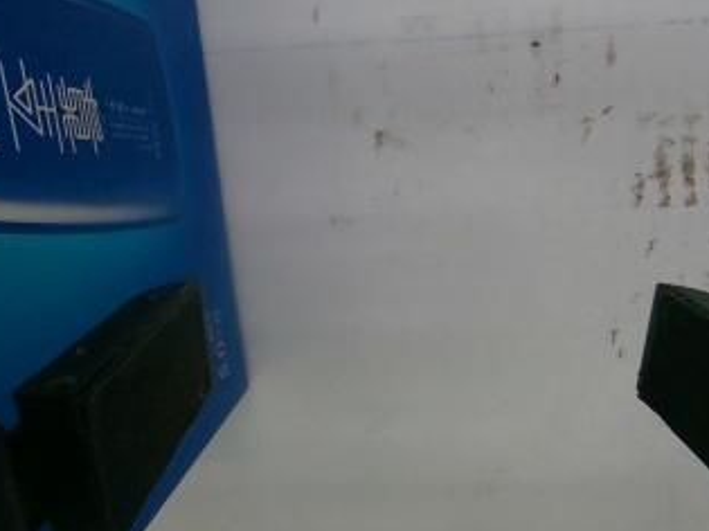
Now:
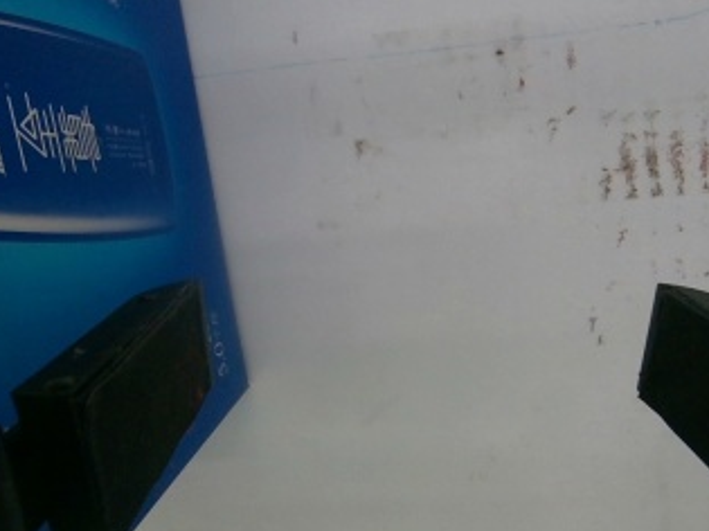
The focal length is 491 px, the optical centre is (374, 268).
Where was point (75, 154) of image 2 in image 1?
[75, 132]
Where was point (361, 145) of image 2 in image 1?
[381, 136]
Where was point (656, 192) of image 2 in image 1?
[690, 201]
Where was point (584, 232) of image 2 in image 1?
[611, 240]
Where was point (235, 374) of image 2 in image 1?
[236, 375]
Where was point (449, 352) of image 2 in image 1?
[462, 359]
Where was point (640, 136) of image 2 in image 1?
[678, 141]
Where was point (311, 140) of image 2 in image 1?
[328, 128]
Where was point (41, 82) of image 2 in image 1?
[39, 48]
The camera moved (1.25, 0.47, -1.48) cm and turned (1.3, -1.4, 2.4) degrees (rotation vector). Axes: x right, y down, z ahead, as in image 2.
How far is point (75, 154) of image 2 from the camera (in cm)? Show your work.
In image 1: (75, 132)
Lens distortion: small
With the camera's turn undone = (75, 132) rotated by (-1.3, 1.4, -2.4) degrees = (88, 158)
Shift in x = 88 - 75 = 13 px
Pixels from centre = 88 - 374 = -286 px
Depth = (focal length × move right - pixels from centre × move ahead) / shift = (491 × 1.25 - (-286) × (-1.48)) / 13 = (613.75 - 423.28) / 13 = 190.47 / 13 = 14.7 cm
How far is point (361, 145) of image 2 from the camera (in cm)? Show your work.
In image 1: (381, 136)
Lens distortion: small
With the camera's turn undone = (381, 136) rotated by (-1.3, 1.4, -2.4) degrees = (388, 147)
Shift in x = 388 - 361 = 27 px
Pixels from centre = 388 - 374 = 14 px
Depth = (focal length × move right - pixels from centre × move ahead) / shift = (491 × 1.25 - 14 × (-1.48)) / 27 = (613.75 - (-20.72)) / 27 = 634.47 / 27 = 23.5 cm
